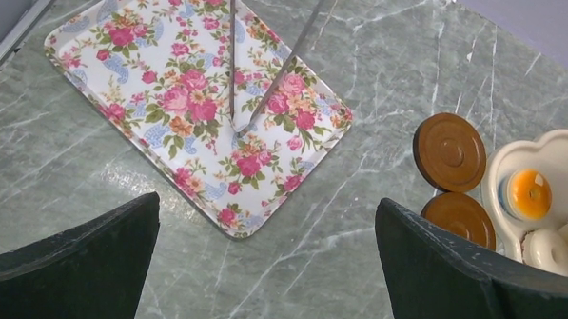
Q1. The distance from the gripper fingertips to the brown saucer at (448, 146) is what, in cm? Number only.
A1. 42.0

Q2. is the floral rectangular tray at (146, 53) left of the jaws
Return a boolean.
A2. True

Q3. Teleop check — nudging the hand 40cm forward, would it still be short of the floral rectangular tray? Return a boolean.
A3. False

